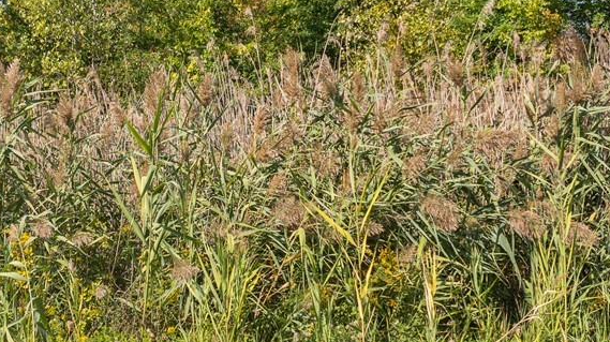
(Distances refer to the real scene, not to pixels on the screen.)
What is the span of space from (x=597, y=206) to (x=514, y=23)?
20495mm

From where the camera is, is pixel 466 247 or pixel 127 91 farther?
pixel 127 91

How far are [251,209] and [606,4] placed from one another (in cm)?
2304

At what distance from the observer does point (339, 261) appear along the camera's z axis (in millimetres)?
4172

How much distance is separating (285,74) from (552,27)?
68.9 ft

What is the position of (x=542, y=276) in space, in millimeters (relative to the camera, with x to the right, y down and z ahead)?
(1073, 472, 4341)

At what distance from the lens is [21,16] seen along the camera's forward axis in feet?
45.4

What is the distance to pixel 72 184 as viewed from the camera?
14.7 feet

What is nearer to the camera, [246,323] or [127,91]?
[246,323]

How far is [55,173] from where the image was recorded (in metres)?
4.41

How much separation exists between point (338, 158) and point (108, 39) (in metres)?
10.0

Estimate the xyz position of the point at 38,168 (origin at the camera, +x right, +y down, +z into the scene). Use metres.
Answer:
(-1.34, -0.01, 4.51)

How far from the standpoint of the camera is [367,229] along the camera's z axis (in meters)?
4.27

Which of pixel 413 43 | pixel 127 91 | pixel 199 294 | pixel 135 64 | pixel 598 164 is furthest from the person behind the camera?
pixel 413 43

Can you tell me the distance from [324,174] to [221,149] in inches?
23.0

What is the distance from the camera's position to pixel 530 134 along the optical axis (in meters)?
4.63

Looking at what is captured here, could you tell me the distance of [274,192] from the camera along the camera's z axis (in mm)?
4288

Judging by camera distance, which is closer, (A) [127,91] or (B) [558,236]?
(B) [558,236]

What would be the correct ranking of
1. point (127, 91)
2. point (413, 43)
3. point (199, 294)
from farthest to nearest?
point (413, 43)
point (127, 91)
point (199, 294)

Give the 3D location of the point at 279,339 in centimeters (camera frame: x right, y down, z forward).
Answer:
(-12, 77, 429)

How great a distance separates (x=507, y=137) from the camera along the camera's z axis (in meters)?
4.49

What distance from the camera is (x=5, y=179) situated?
4383 mm

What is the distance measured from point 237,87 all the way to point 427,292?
213 cm
